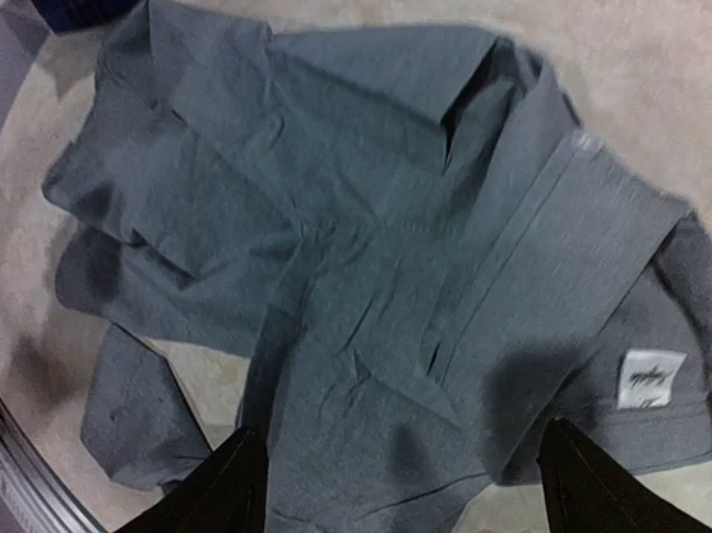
Query: How far must the end effector move forward until its tips are level with the grey cloth near <384, 213>? (in meters) No need to be exact.
Result: About 0.14 m along the axis.
Query: Does the direction the gripper faces take it within 0.02 m of the grey cloth near <384, 213>?
Result: yep
